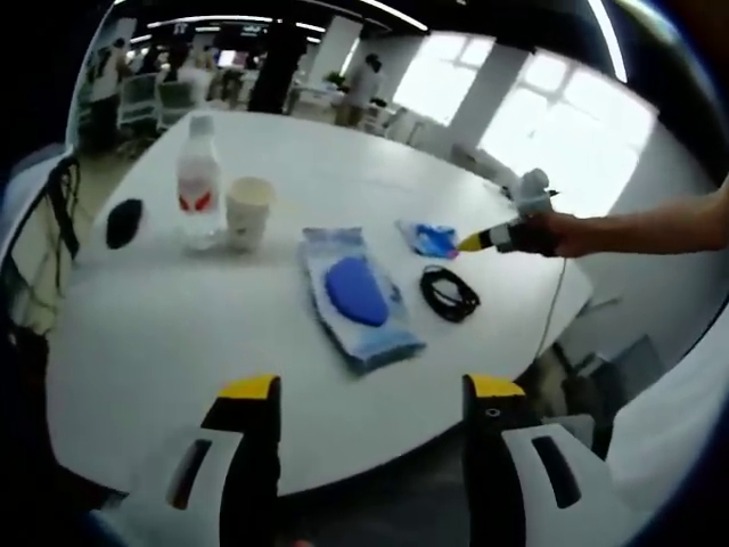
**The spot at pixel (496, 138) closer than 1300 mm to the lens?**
No.

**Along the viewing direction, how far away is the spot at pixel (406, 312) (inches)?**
About 13.4 in.

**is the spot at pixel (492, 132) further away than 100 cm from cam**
Yes.

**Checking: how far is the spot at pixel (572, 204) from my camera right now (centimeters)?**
About 175.4 cm.

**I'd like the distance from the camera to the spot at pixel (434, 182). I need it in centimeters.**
About 88.9 cm.

